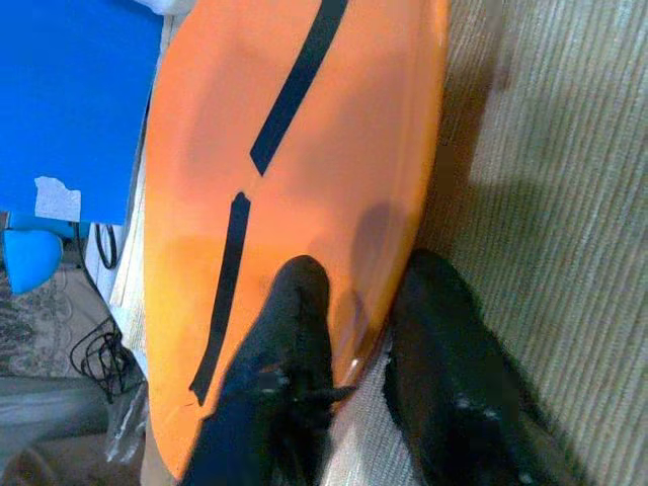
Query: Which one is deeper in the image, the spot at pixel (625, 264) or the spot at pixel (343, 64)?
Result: the spot at pixel (343, 64)
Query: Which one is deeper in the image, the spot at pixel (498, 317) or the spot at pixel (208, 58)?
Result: the spot at pixel (208, 58)
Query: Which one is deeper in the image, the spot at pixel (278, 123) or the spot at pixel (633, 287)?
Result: the spot at pixel (278, 123)
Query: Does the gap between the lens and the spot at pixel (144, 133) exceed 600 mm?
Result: no
